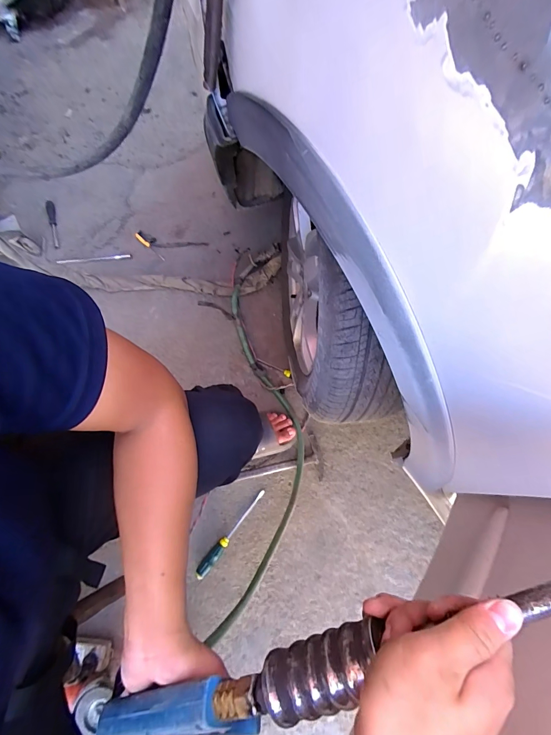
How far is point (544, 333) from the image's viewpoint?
25.2 centimetres

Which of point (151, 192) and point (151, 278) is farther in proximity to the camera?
point (151, 192)

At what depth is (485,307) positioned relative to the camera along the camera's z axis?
0.290m

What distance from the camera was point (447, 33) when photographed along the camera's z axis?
0.227 metres

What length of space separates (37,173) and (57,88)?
884mm

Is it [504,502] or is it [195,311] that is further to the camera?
[195,311]

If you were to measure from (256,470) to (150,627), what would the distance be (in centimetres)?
55.2

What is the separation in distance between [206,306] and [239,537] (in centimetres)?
65.1

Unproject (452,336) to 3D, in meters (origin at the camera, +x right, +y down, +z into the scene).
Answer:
(0.178, -0.032, 0.341)

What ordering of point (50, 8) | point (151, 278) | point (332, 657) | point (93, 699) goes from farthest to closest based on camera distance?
point (50, 8), point (151, 278), point (93, 699), point (332, 657)

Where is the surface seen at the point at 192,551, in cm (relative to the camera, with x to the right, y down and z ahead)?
(-20.8, 46.2, 85.3)

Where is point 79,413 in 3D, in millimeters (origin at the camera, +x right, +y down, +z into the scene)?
(-159, 37, 276)

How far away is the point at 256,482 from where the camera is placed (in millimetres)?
900

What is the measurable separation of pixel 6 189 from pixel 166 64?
714 millimetres

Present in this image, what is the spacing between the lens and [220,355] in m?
0.988

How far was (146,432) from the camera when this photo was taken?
35.0 centimetres

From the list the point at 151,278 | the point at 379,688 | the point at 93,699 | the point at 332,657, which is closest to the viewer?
the point at 379,688

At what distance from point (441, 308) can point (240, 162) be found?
606mm

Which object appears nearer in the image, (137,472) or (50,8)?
(137,472)

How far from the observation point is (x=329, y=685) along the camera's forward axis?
0.786 ft

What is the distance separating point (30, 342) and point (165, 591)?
0.281 m

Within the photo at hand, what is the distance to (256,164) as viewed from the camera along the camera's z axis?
2.484 feet

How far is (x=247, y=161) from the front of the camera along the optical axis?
0.743 meters
